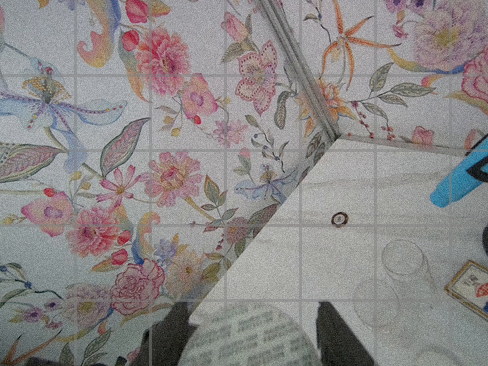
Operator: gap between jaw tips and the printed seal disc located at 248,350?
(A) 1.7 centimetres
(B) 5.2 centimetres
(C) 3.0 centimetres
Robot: (A) 1.7 centimetres
